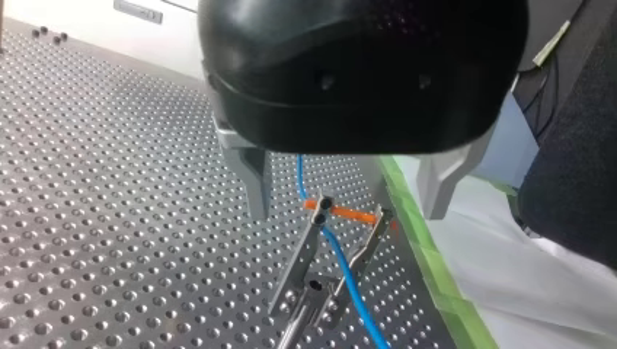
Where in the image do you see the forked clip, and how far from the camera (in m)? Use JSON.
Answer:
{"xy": [301, 255], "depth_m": 0.178}

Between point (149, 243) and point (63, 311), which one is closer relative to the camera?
point (63, 311)

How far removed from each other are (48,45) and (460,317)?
0.668 metres

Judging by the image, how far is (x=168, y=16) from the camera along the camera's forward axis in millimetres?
1120

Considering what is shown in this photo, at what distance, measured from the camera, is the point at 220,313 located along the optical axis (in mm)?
326

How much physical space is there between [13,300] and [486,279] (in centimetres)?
46.8

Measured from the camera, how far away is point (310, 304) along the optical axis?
7.51 inches

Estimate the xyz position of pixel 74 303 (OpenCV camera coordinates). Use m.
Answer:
(-0.154, 0.074, 0.287)

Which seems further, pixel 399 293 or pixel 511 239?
pixel 511 239

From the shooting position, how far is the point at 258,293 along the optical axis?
0.359 m

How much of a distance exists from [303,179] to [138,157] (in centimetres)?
20.0

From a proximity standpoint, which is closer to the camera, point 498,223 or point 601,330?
point 601,330

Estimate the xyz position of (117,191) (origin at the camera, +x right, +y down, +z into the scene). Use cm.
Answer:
(-18.0, 0.3, 40.7)

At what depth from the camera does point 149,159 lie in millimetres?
476

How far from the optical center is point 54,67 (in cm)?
59.2

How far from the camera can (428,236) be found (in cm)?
56.4

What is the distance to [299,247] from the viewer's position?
177 millimetres

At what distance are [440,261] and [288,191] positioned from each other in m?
0.196
